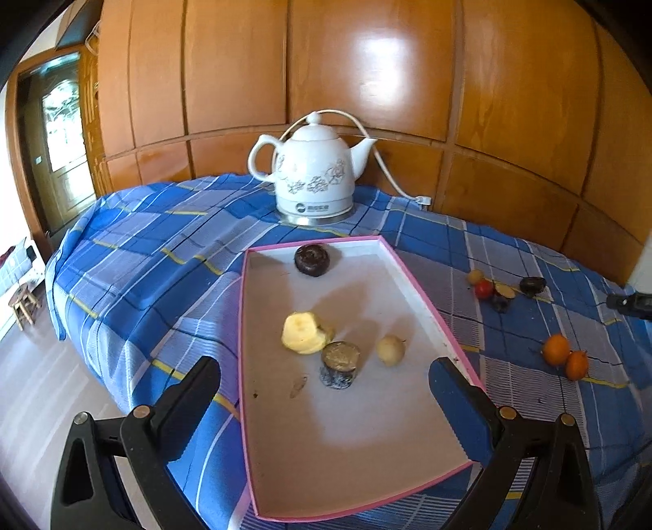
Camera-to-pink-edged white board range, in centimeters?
Its depth is about 15.8 centimeters.
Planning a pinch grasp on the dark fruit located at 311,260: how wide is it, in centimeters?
About 4.4 centimeters.
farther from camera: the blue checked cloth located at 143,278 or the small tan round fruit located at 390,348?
The blue checked cloth sits farther back.
